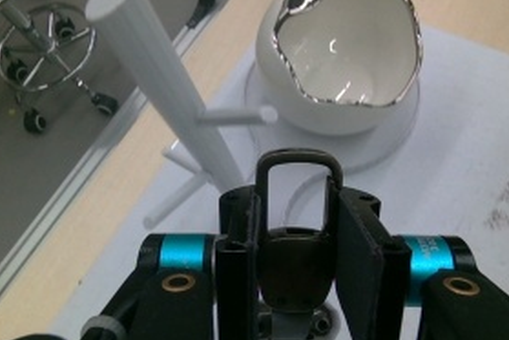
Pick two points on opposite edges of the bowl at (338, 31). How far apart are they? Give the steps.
Real size ≈ 13.0 cm
Edges: (256, 58), (420, 58)
Size in pixels = 420 − 256 = 164 px
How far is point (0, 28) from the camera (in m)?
1.41
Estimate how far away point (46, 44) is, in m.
1.14
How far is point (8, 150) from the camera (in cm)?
123.4
